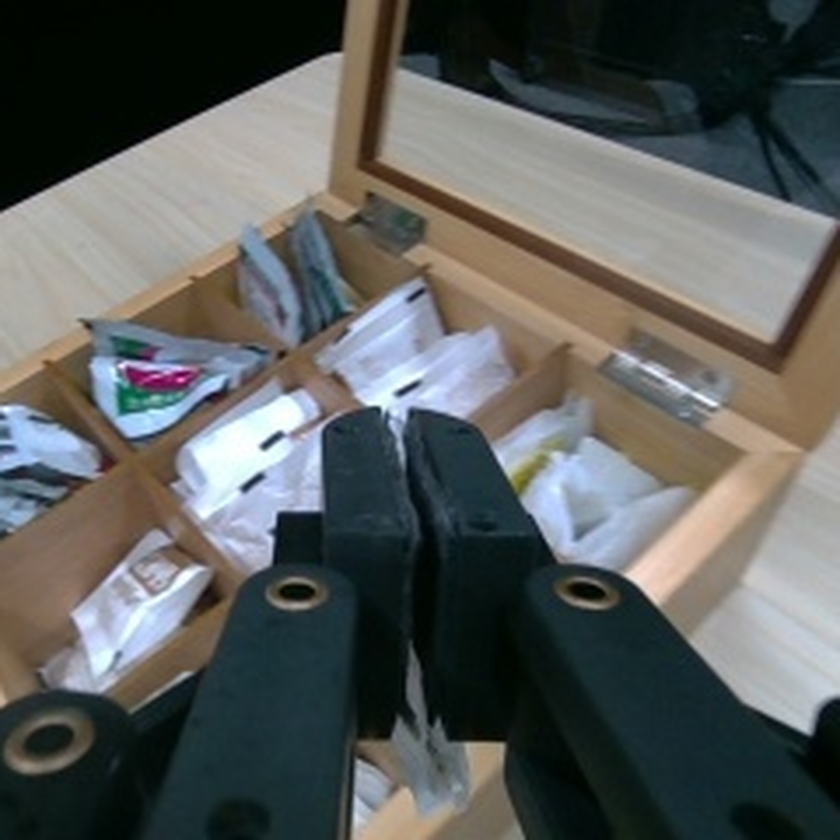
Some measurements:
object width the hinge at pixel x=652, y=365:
1.9 cm
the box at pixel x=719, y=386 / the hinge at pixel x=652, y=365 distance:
2.2 cm
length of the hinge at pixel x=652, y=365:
3.6 cm
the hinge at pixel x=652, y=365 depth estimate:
25.2 cm
